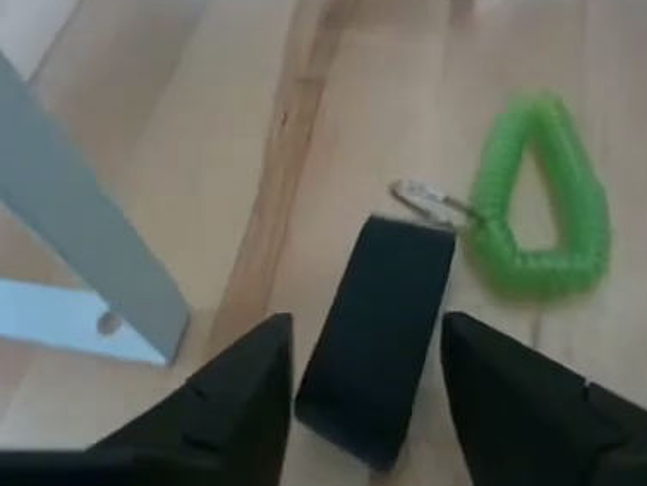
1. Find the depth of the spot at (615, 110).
Around 15.6 cm.
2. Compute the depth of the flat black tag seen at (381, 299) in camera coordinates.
Around 11.3 cm.
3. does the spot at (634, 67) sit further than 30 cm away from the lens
No.
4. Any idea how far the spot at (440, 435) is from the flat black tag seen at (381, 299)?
Around 3.2 cm.
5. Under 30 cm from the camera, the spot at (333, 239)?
Yes.
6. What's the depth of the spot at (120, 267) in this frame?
Around 10.4 cm.
